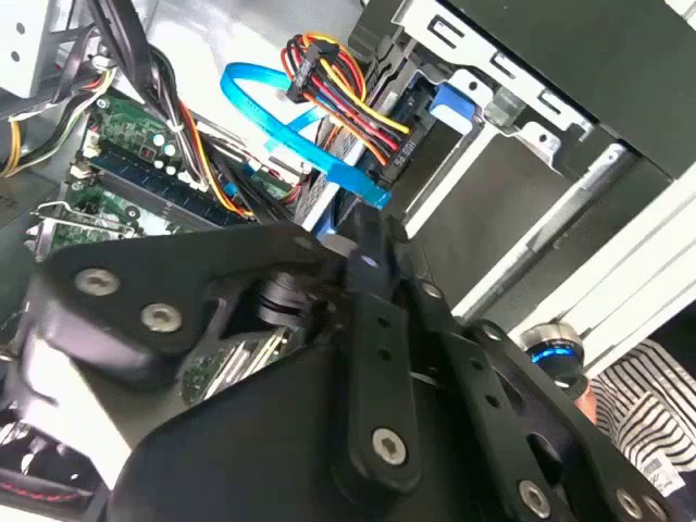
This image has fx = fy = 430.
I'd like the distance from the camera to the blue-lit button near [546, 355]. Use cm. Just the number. 40.7
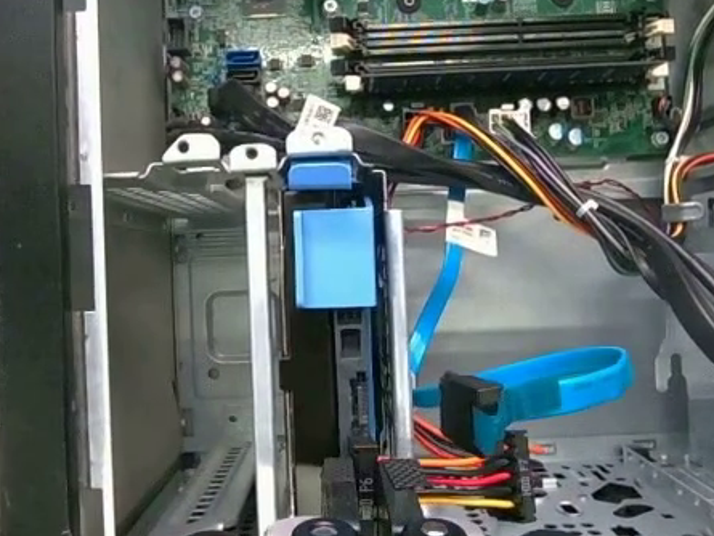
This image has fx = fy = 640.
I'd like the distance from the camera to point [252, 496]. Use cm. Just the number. 24.8
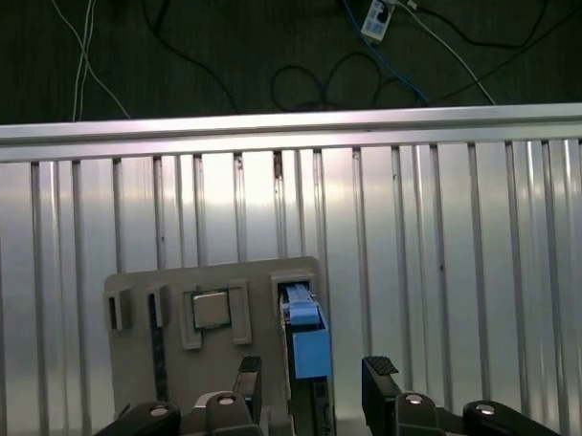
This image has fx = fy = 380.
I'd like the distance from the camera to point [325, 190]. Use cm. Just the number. 38.3
